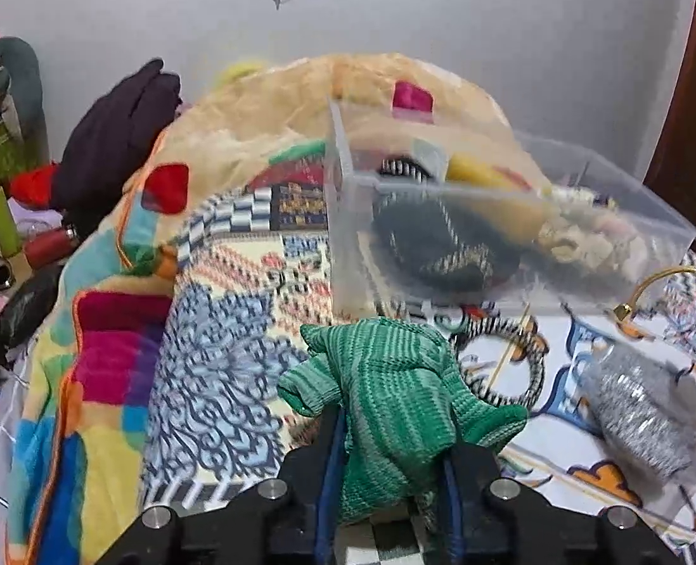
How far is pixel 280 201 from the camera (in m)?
0.306

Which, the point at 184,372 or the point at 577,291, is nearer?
the point at 184,372

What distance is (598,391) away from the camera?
0.490 ft

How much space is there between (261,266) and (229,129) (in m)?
0.509

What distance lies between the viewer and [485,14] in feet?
4.102

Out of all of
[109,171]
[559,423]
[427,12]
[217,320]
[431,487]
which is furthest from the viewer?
[427,12]

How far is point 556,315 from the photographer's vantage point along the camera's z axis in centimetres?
22.0

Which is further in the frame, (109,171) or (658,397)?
(109,171)

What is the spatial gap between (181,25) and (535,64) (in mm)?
1468

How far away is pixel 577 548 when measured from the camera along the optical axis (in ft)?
0.174

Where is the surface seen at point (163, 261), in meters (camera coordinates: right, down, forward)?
(-0.195, -0.025, 0.379)

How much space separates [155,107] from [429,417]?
82.0 cm

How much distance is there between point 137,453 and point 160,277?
17.9 centimetres

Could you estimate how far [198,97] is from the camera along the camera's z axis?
1328 mm

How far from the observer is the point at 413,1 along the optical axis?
120.2cm

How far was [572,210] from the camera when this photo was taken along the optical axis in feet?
0.577

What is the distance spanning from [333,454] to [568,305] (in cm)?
20.0

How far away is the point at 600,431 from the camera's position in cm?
15.1

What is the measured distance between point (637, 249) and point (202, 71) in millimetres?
1525

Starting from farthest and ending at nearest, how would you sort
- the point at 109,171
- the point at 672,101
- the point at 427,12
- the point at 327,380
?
the point at 672,101, the point at 427,12, the point at 109,171, the point at 327,380

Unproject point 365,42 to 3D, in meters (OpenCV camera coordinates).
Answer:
(0.041, -0.931, 1.304)

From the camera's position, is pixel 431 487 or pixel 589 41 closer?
pixel 431 487

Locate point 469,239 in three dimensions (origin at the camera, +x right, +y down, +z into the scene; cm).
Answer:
(5.9, -2.2, 18.5)
